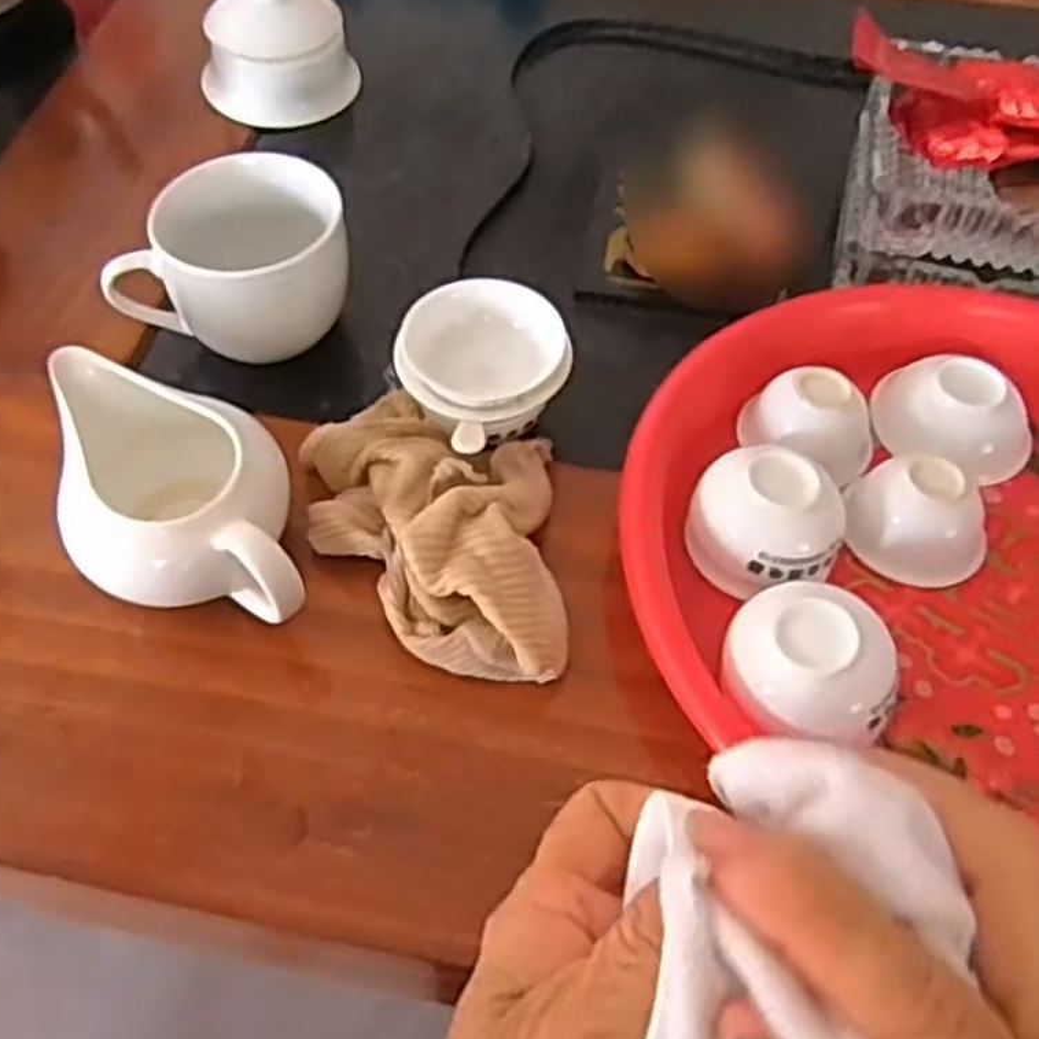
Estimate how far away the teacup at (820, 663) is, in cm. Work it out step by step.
Edges: (720, 663), (898, 663)
Real span ≈ 5.7 cm
Span in pixels = 898 - 720 = 178 px
Focal length ≈ 1050 px
Depth = focal length * real span / span in pixels = 1050 * 5.7 / 178 = 33.6 cm
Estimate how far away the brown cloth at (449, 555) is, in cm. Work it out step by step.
Edges: (411, 398), (411, 656)
Real span ≈ 9.4 cm
Span in pixels = 656 - 398 = 258 px
Depth = focal length * real span / span in pixels = 1050 * 9.4 / 258 = 38.3 cm
